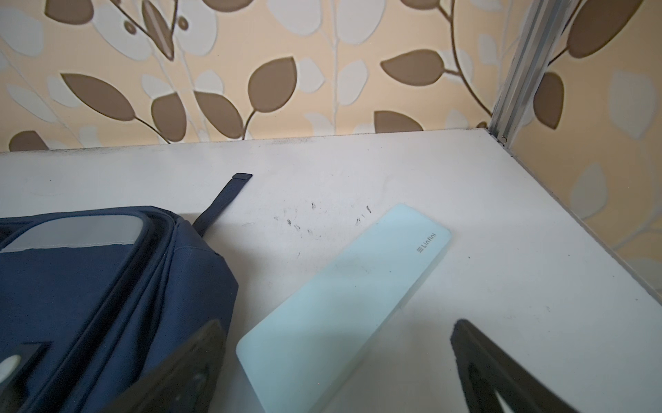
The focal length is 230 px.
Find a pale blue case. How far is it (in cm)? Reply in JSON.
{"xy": [300, 353], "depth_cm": 17.5}
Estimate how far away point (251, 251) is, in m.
0.25
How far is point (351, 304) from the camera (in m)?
0.20
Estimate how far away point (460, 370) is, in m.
0.09
